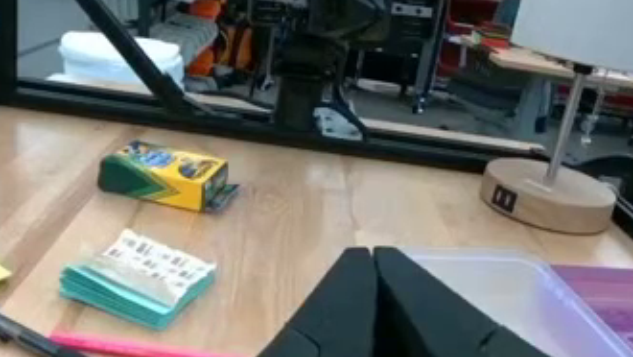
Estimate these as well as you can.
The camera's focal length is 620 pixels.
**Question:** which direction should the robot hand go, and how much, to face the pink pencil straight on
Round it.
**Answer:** I'd say 10 cm to the left and 17 cm down.

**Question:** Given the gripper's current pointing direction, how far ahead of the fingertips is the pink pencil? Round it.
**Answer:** Approximately 20 cm.

